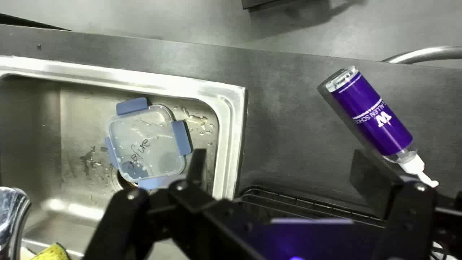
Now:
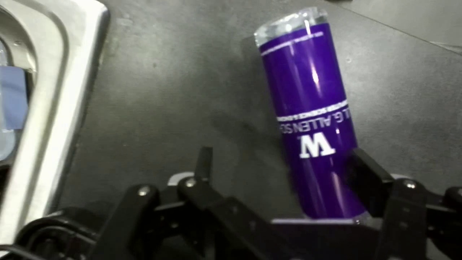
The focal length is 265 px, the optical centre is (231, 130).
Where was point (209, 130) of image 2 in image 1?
[306, 132]
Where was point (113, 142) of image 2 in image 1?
[260, 148]
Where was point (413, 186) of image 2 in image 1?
on the gripper
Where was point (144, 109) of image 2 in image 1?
[272, 130]
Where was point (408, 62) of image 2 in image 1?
[402, 76]
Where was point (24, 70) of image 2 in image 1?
[183, 121]
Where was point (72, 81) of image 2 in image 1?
[236, 125]
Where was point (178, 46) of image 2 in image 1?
[282, 97]
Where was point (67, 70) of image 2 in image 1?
[233, 120]
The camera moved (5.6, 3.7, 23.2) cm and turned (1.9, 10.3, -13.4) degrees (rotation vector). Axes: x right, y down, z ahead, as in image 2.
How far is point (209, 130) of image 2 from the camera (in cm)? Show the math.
Match in image 1: (306, 132)
Lens distortion: small
With the camera's turn undone = (306, 132) rotated by (-1.9, -10.3, 13.4) degrees = (254, 152)
Shift in x = 254 − 209 = 45 px
Pixels from centre = 254 − 231 = 23 px
Depth = (focal length × move right − pixels from centre × move ahead) / shift = (265 × 5.6 − 23 × 23.2) / 45 = (1484 − 533.6) / 45 = 950.4 / 45 = 21.1 cm
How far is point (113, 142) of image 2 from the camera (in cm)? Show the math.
Match in image 1: (260, 148)
Lens distortion: small
With the camera's turn undone = (260, 148) rotated by (-1.9, -10.3, 13.4) degrees = (207, 157)
Shift in x = 207 − 113 = 94 px
Pixels from centre = 207 − 231 = -24 px
Depth = (focal length × move right − pixels from centre × move ahead) / shift = (265 × 5.6 − (-24) × 23.2) / 94 = (1484 − (-556.8)) / 94 = 2040.8 / 94 = 21.7 cm
